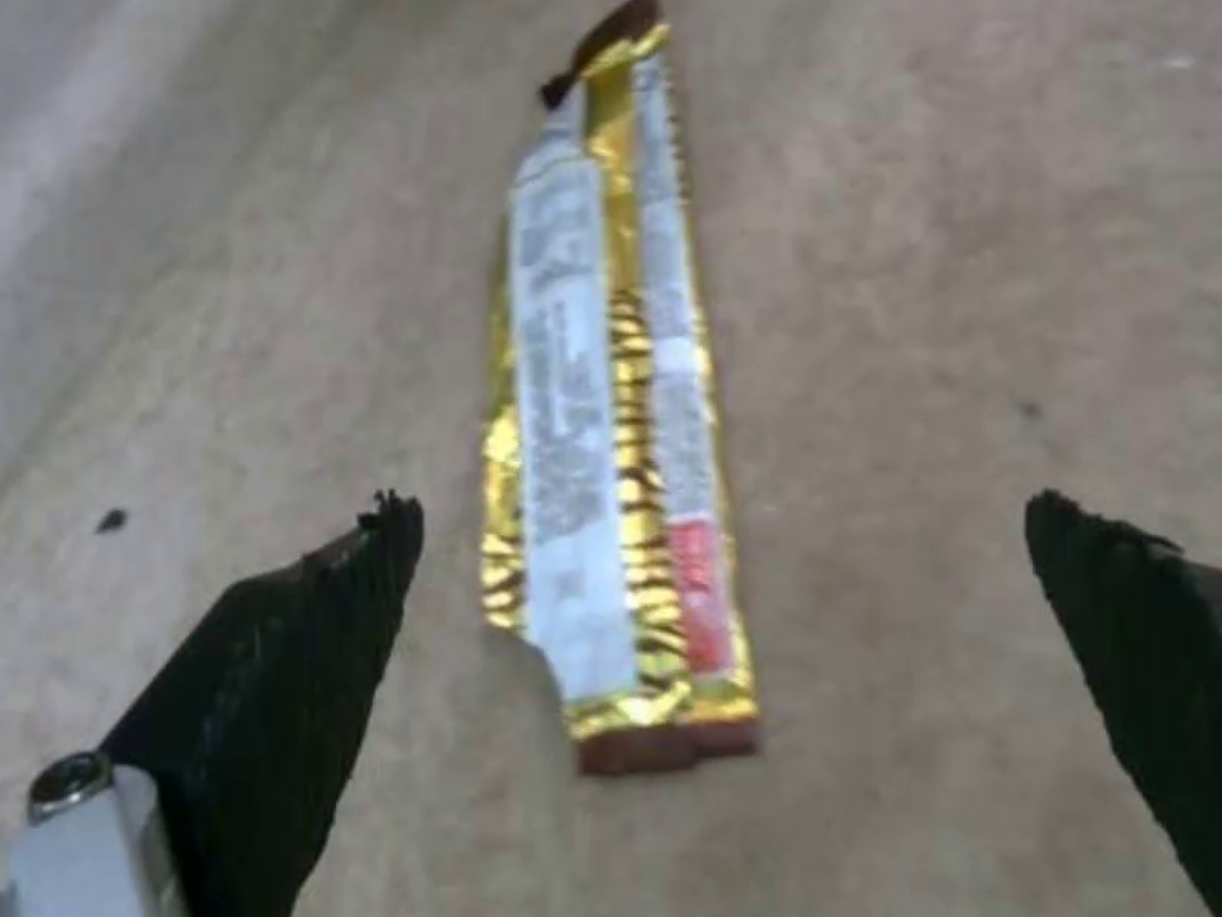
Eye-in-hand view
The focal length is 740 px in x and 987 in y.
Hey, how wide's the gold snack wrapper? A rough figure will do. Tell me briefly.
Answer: roughly 73 millimeters
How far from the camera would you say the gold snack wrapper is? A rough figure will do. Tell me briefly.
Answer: I'd say 226 millimeters.
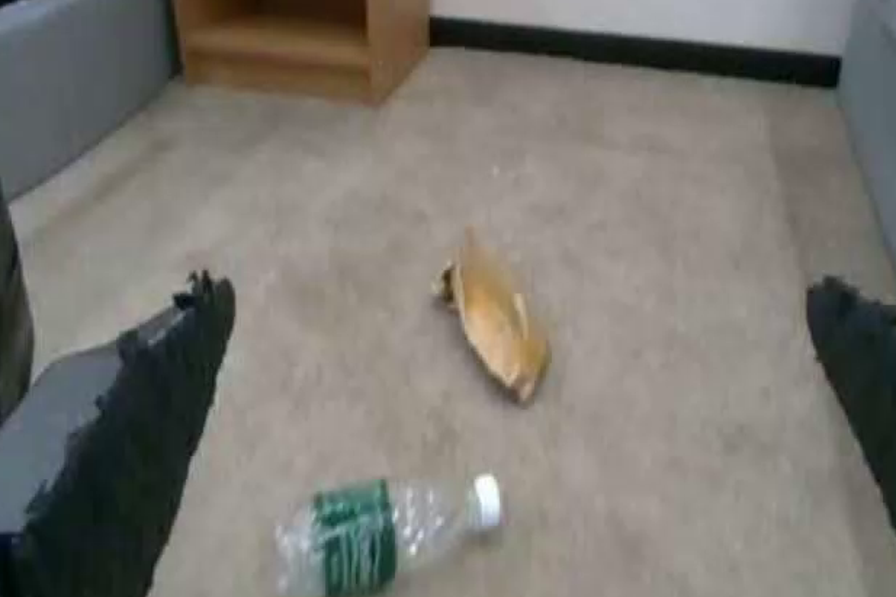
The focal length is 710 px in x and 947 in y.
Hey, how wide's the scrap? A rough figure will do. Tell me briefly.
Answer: roughly 72 millimeters
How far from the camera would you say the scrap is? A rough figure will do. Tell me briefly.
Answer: I'd say 741 millimeters.
